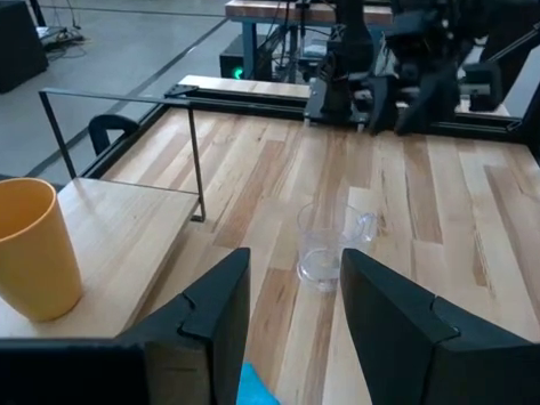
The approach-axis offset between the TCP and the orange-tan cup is 208 millimetres.
